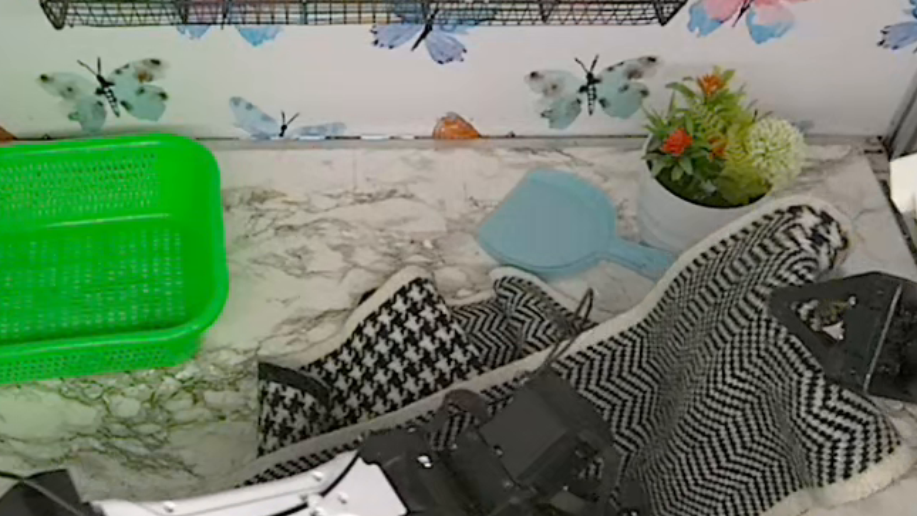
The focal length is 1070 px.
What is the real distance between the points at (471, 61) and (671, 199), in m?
0.292
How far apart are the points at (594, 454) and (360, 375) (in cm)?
38.6
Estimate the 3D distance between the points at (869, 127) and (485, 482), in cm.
86.2
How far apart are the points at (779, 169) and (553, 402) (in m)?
0.497
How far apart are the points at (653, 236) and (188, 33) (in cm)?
53.7
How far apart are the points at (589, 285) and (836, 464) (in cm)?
47.2
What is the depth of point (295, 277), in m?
1.120
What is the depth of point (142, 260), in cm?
112.6
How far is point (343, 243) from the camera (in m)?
1.146
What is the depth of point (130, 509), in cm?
49.8
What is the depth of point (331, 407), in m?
1.000
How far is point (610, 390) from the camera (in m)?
0.908
